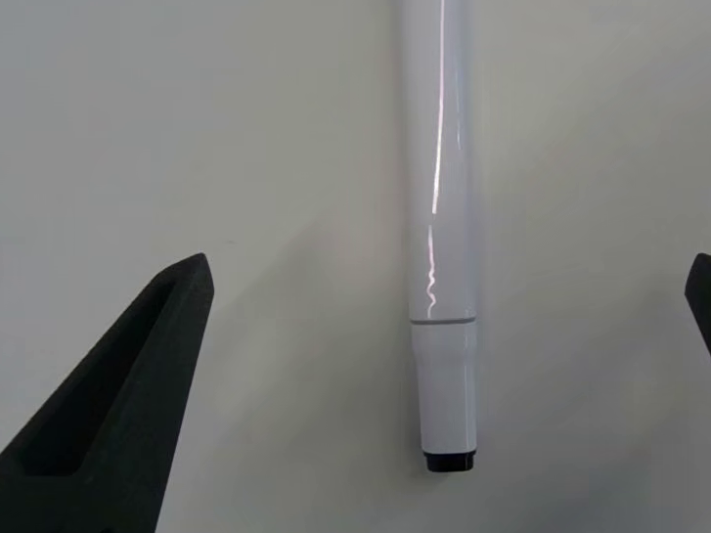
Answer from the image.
Prompt: Taking depth into account, what's the distance between the marker at pixel [439, 237] and the point at [643, 361]? Reply in plain English.
Response: I get 6.0 centimetres.

Prompt: Taking depth into account, what's the distance between the point at [52, 296] and the point at [444, 328]? Reply in plain English.
Response: I get 11.0 centimetres.

Prompt: Taking depth into account, what's the distance between the point at [208, 452] and the point at [138, 229]? Reply in plain English.
Response: I get 6.4 centimetres.

Prompt: Taking depth into account, what's the distance between the point at [175, 489] and the point at [354, 16]? Reply in plain English.
Response: I get 13.6 centimetres.

Prompt: Find the depth of the point at [354, 16]. Reply in plain English.
Response: It's about 16.5 centimetres away.

Prompt: Distance from camera to the point at [175, 489]: does it exceed 30 centimetres?
Response: no

Prompt: For this photo, is the point at [52, 296] or the point at [643, 361] closer to the camera? Reply in plain English.
Response: The point at [643, 361] is the nearer one.

Prompt: Range to the marker at pixel [439, 237]? Reply in plain English.
Response: It's 15.6 centimetres away.

